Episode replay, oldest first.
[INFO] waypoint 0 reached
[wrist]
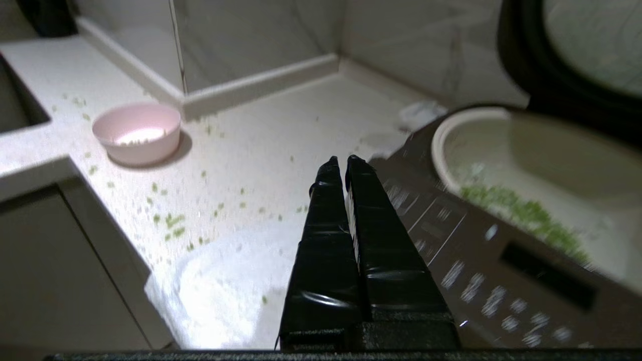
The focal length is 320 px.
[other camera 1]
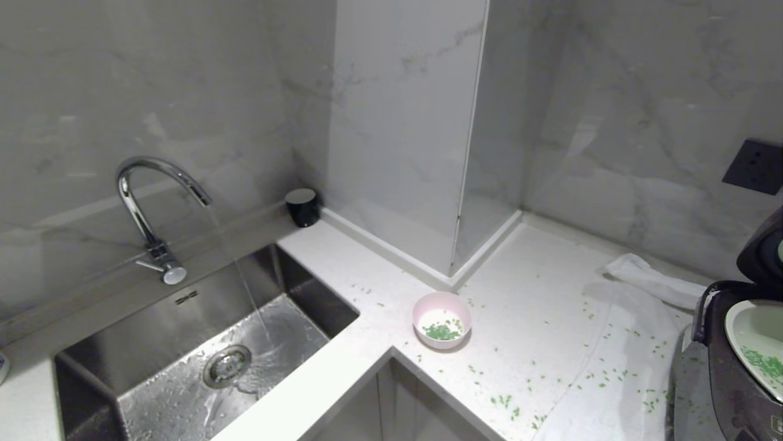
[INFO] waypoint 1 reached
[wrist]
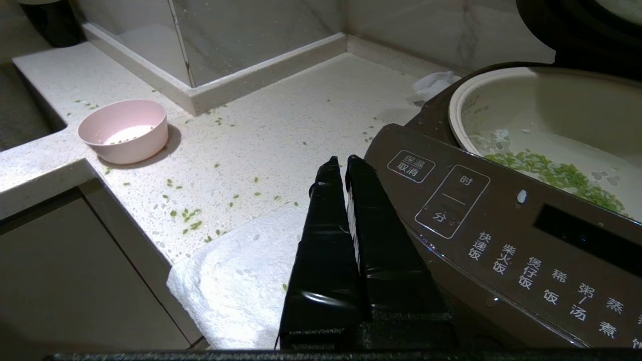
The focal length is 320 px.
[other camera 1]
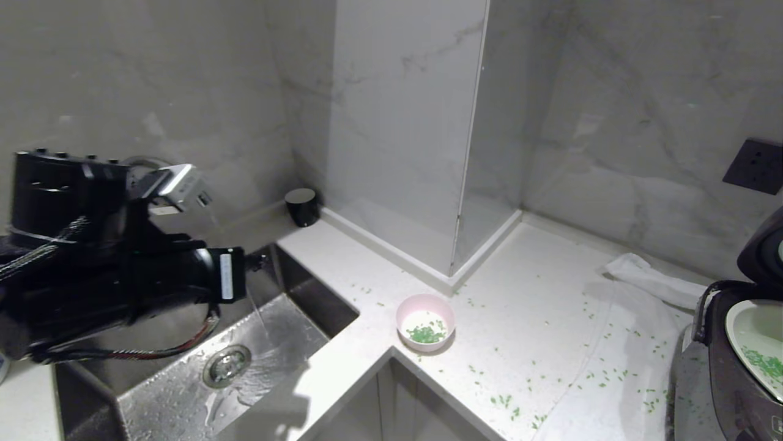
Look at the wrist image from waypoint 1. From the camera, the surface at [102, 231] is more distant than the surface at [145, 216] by 7 in.
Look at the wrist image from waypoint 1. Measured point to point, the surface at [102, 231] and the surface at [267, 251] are 16 in apart.
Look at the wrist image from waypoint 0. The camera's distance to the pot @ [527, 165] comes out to 14 in.
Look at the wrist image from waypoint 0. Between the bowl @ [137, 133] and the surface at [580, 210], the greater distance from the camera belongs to the bowl @ [137, 133].
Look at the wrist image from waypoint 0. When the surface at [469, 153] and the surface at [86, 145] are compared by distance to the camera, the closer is the surface at [469, 153].
